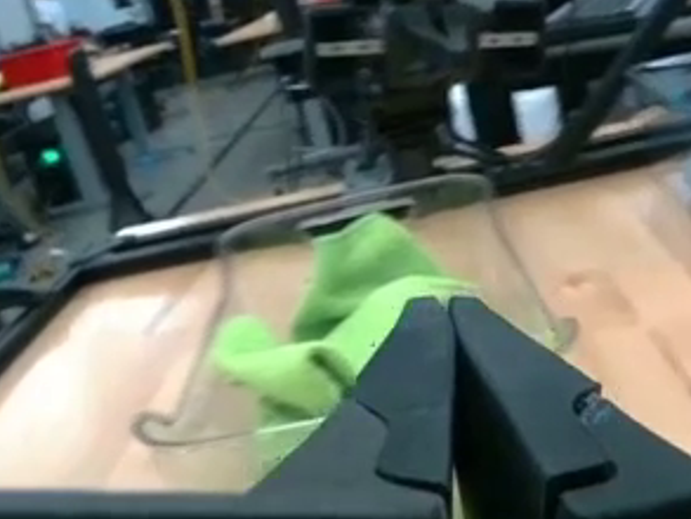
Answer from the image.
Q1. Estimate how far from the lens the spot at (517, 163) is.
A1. 76.4cm

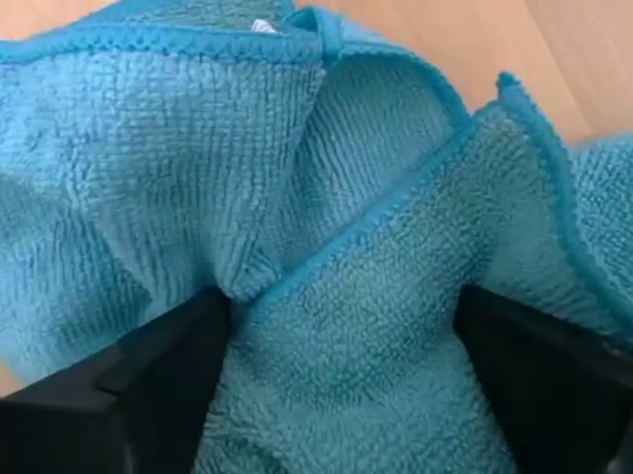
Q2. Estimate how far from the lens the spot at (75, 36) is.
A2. 8.3cm

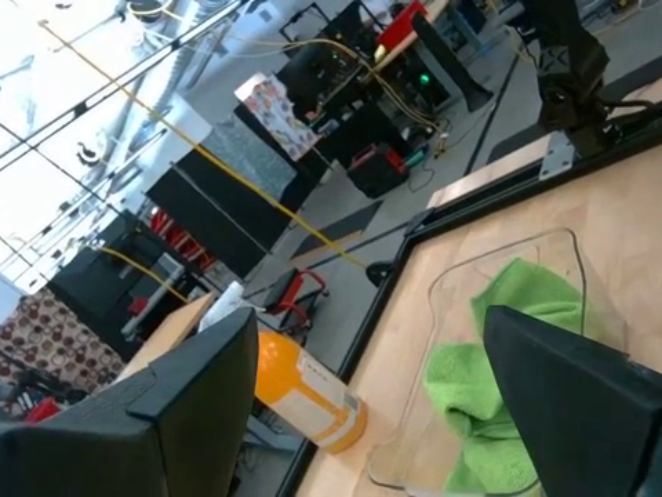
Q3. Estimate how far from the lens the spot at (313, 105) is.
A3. 458.3cm

